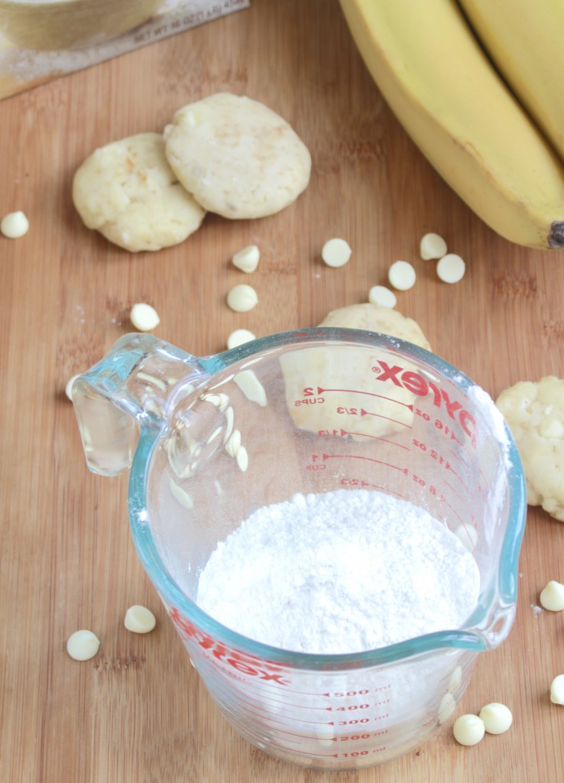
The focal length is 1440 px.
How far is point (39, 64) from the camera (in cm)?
60.8
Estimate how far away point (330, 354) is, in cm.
47.0
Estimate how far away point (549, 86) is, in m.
0.539
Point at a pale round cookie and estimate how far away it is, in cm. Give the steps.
Pixel: (237, 157)
Edges: (166, 125), (304, 188)
Size in pixels = sqrt((304 - 166)^2 + (188 - 125)^2) = 152 px
Physical size ≈ 6.1 cm
Depth = focal length * physical size / size in pixels = 1440 * 6.1 / 152 = 57.8 cm
